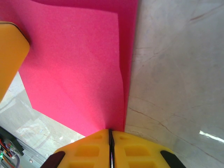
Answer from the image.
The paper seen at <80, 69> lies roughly 5.1 cm from the fingertips.
